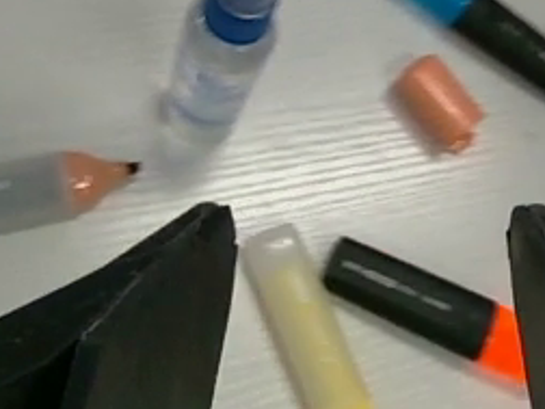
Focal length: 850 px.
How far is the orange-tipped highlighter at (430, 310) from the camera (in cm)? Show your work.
Actual span ≈ 2.5 cm
Edge pixels: (419, 334), (446, 280)
Span in the image = √((446 − 419)² + (334 − 280)²) = 60 px
Depth = focal length × actual span ÷ span in the image = 850 × 2.5 ÷ 60 = 35.4 cm
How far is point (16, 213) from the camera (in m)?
0.31
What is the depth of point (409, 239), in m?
0.37
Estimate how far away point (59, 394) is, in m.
0.08
